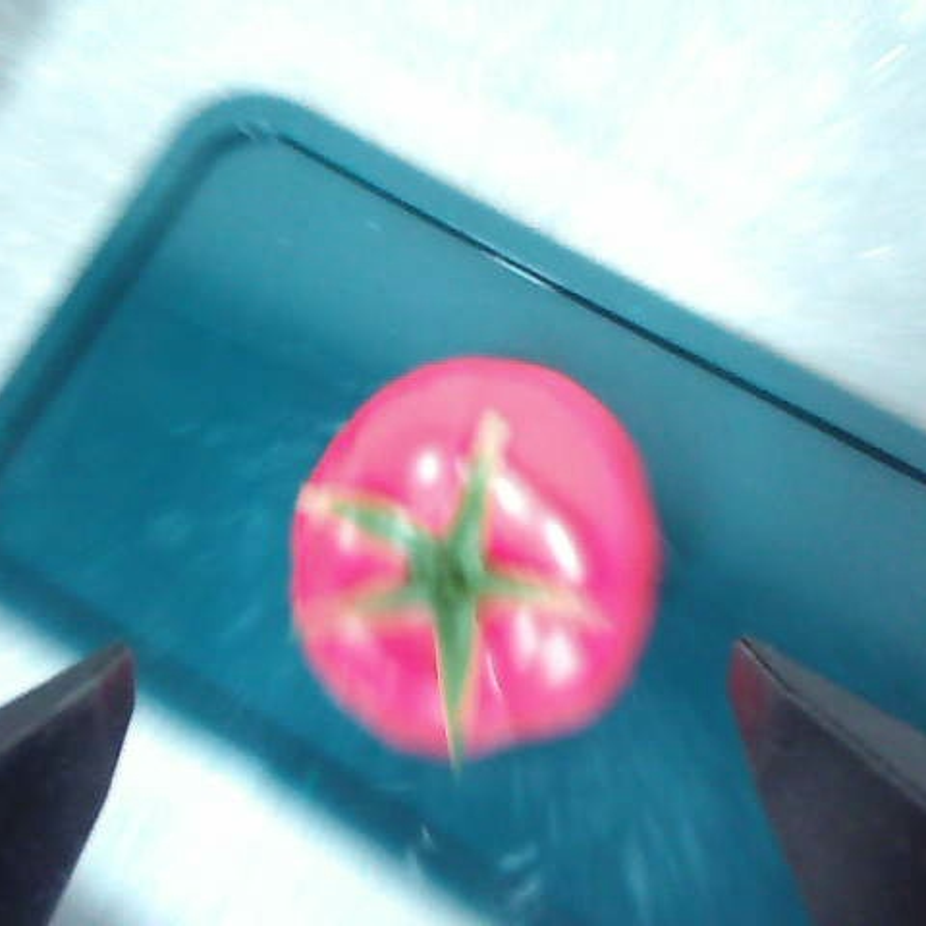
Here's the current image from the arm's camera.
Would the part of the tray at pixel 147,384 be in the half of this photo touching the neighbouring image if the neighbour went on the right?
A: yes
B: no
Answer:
B
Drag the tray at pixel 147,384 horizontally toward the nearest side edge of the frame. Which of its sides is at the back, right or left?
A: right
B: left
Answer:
A
